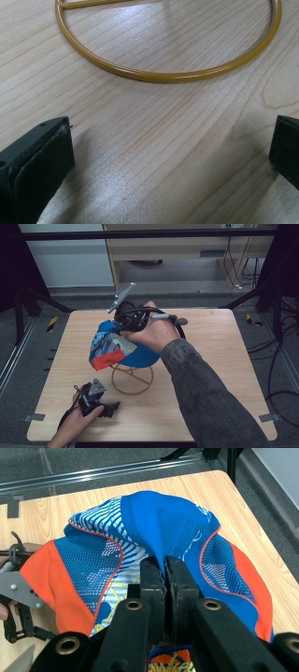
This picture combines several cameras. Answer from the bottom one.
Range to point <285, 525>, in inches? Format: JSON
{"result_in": 53.4}
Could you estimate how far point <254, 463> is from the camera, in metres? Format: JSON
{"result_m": 1.482}
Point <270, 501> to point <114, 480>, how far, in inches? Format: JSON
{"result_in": 41.3}
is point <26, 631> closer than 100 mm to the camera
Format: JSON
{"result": false}
